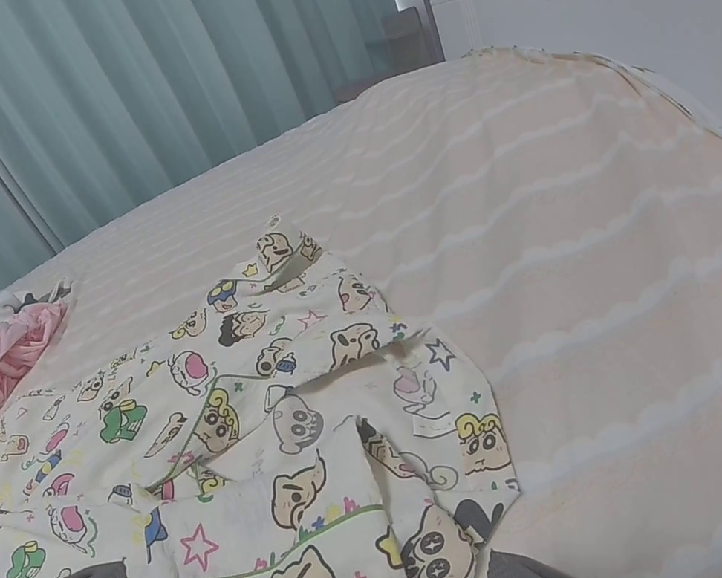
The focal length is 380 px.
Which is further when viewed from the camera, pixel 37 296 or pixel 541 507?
pixel 37 296

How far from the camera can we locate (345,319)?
31.0 cm

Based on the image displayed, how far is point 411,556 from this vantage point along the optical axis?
15.2 cm

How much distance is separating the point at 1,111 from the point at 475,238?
1846 mm

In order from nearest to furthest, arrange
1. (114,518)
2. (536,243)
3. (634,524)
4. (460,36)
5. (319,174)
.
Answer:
1. (634,524)
2. (114,518)
3. (536,243)
4. (319,174)
5. (460,36)

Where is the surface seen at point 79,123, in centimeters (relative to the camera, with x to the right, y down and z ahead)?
(-107.8, -72.3, 127.0)

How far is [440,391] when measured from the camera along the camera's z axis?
257 millimetres

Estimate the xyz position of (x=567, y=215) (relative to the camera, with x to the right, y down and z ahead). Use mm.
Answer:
(183, -70, 332)

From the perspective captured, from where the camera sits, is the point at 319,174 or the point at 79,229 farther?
the point at 79,229

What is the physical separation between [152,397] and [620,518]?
377 millimetres

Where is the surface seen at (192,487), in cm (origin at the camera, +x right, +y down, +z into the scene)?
(-11.9, 13.9, 23.1)

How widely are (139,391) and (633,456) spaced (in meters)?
0.399

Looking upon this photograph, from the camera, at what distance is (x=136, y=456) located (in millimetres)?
279

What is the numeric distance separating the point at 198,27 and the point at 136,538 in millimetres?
1629

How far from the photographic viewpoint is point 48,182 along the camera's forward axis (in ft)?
4.335

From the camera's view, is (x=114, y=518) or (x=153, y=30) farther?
(x=153, y=30)

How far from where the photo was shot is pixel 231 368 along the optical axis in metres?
0.340

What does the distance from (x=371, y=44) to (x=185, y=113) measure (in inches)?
31.55

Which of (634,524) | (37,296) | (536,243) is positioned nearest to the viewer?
(634,524)

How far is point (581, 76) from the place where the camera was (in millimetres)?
474

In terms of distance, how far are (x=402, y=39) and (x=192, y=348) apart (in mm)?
1403

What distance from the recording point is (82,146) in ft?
4.310

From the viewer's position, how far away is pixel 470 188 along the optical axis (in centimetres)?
41.6
